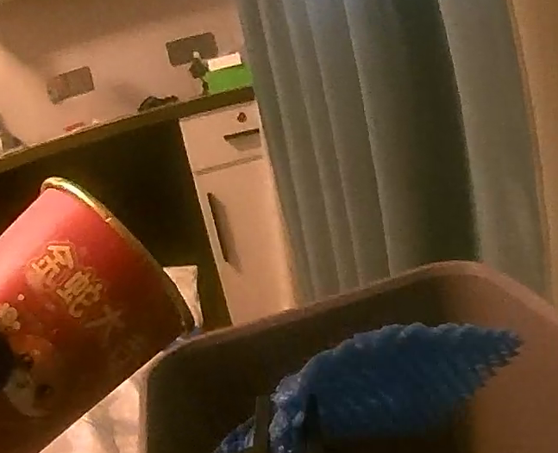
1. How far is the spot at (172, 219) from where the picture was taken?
about 1.523 m
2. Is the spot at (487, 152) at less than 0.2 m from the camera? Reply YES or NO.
NO
